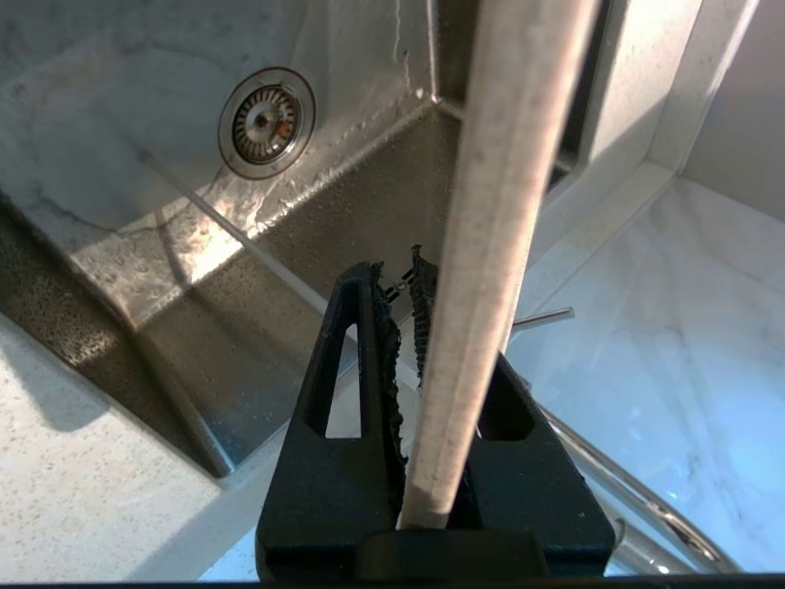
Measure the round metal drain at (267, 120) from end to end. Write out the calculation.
Physical span: about 11.3 cm
Opposite edges: (241, 174), (292, 71)
Apparent span = sqrt((292 - 241)^2 + (174 - 71)^2) = 115 px
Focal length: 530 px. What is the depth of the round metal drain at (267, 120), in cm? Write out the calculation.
Distance from the camera = focal length * physical span / apparent span = 530 * 11.3 / 115 = 52.1 cm
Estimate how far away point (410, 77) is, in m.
0.627
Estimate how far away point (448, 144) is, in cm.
63.9
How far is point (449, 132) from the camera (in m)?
0.648
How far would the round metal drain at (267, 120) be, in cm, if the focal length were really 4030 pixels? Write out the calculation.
Distance from the camera = focal length * physical span / apparent span = 4030 * 11.3 / 115 = 396.0 cm
